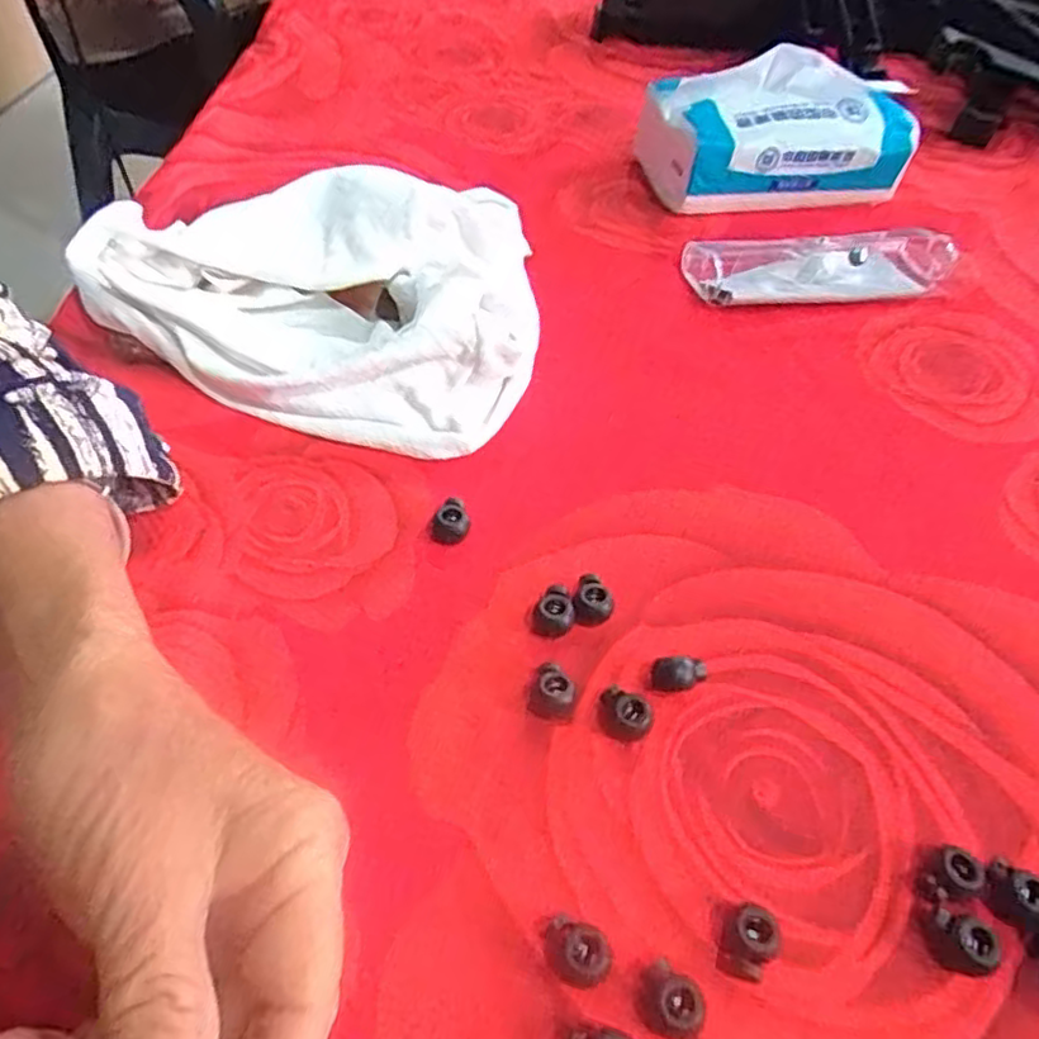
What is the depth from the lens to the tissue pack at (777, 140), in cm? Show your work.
Opposite edges: (632, 151), (920, 129)
Real size parallel to the image plane ≈ 19.0 cm
Size in pixels = √((920 - 632)² + (151 - 129)²) = 289 px
Focal length ≈ 770 px
Distance = focal length × real size / size in pixels = 770 × 19.0 / 289 = 50.6 cm
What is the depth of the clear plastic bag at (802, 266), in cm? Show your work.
Opposite edges: (681, 273), (959, 257)
Real size parallel to the image plane ≈ 16.3 cm
Size in pixels = √((959 - 681)² + (273 - 257)²) = 278 px
Distance = focal length × real size / size in pixels = 770 × 16.3 / 278 = 45.1 cm
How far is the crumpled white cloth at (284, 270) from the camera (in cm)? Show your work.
Opposite edges: (66, 245), (538, 344)
Real size parallel to the image plane ≈ 23.6 cm
Size in pixels = √((538 - 66)² + (344 - 245)²) = 482 px
Distance = focal length × real size / size in pixels = 770 × 23.6 / 482 = 37.7 cm
